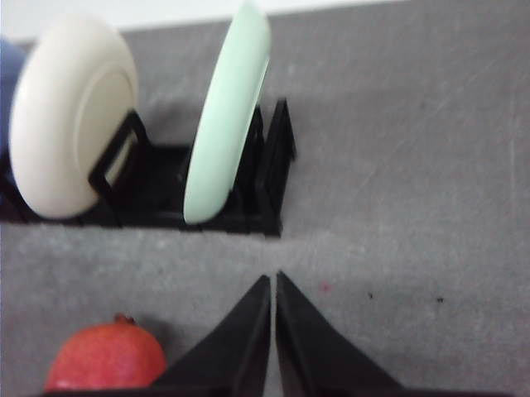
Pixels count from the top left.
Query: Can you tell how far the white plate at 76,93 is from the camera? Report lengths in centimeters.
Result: It's about 30.9cm away.
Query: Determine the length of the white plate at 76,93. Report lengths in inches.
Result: 6.8in end to end.
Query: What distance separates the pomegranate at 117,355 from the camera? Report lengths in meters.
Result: It's 0.245m away.
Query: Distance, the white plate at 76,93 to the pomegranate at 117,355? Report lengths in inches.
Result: Around 8.2in, point to point.
